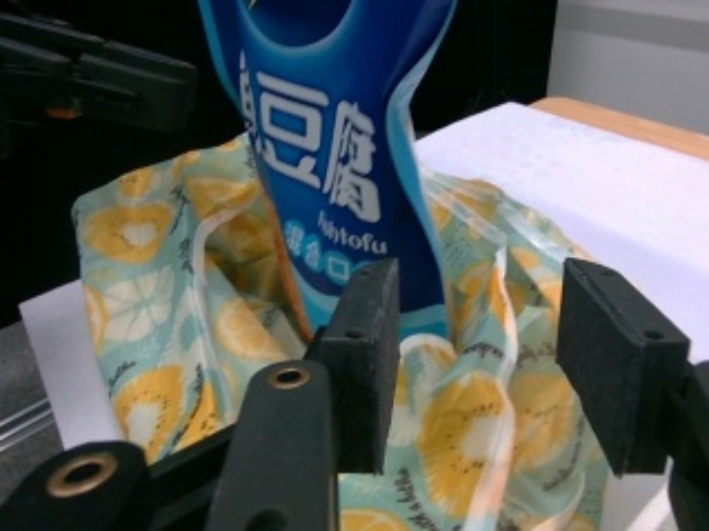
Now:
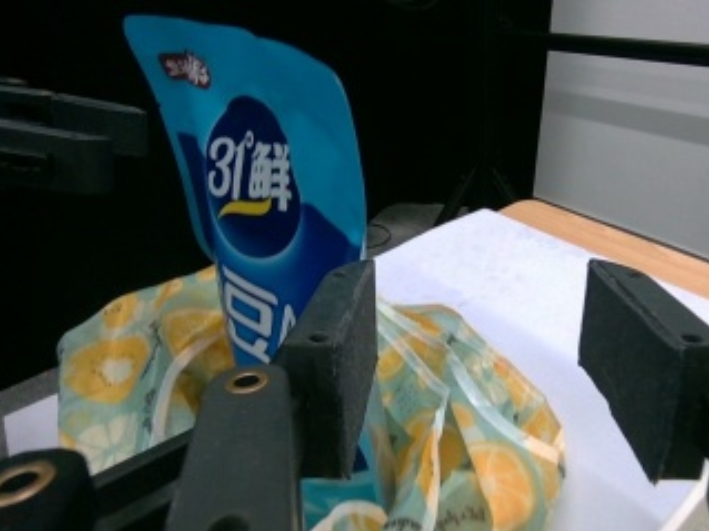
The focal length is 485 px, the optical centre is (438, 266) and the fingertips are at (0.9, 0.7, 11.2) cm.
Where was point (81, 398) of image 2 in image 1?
[103, 257]
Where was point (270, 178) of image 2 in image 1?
out of view
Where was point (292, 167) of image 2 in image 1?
out of view
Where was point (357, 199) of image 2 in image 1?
out of view
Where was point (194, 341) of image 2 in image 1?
[218, 210]
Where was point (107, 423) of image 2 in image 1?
[136, 280]
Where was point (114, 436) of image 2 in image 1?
[145, 291]
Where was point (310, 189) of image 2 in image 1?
out of view
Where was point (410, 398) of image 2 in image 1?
[461, 253]
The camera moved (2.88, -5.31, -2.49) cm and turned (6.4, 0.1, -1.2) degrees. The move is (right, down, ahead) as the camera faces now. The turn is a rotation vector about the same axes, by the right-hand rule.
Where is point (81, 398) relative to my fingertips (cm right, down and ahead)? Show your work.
Same point in image 1: (103, 257)
Lens distortion: small
Without the rotation = (103, 257) rotated by (-6.4, -0.1, 1.2) degrees = (100, 304)
Parallax in y = 304 - 398 = -94 px
Pixels from centre = 304 - 266 = 38 px
Depth = (focal length × move down - pixels from centre × move ahead) / parallax = (485 × (-5.31) - 38 × (-2.49)) / (-94) = (-2575.35 - (-94.62)) / (-94) = -2480.73 / (-94) = 26.4 cm
Right of the camera ≈ -19.7 cm
Down from the camera ≈ 7.3 cm
Offset = (right, down, depth) - fingertips = (-19.7, 7.3, 26.4) - (0.9, 0.7, 11.2) = (-20.6, 6.6, 15.2) cm
If I closed now, would that point be between the fingertips? no
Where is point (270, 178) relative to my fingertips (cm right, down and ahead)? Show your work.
Same point in image 1: out of view, so can't triangulate
Depth by eye ≈ 17.8 cm
Right of the camera = (x - centre x) × depth / focal length = (270 - 438) × 17.8 / 485 = -6.2 cm
Down from the camera = (y - centre y) × depth / focal length = (178 - 266) × 17.8 / 485 = -3.2 cm
Offset = (right, down, depth) - fingertips = (-6.2, -3.2, 17.8) - (0.9, 0.7, 11.2) = (-7.1, -3.9, 6.6) cm
If I closed now, would that point be between the fingertips? no
